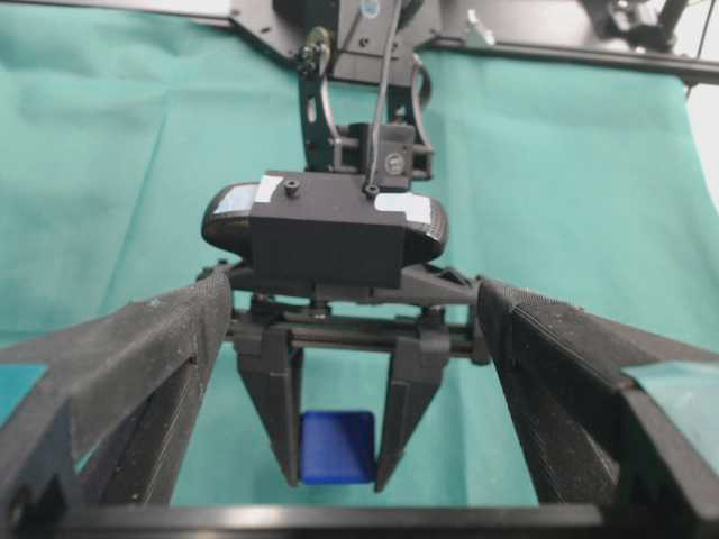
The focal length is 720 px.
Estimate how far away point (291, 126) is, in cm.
59.5
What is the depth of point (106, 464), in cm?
12.6
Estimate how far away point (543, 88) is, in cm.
65.6
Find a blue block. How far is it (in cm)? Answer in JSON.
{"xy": [338, 438], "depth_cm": 33.8}
